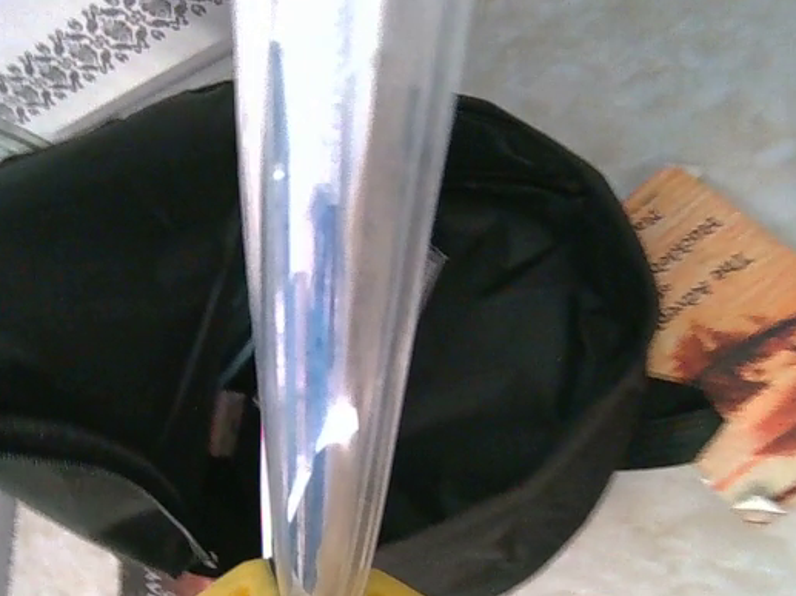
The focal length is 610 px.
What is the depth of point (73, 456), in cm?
24.0
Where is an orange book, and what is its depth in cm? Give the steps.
Location: (729, 338)
Edge pixels: (707, 184), (753, 512)
Size in the image = √((753 - 707)² + (512 - 184)²) = 331 px
Actual size ≈ 17.2 cm
Distance = focal length × actual size / size in the image = 610 × 17.2 / 331 = 31.7 cm
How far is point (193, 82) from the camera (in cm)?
66.4
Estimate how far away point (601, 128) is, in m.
0.380
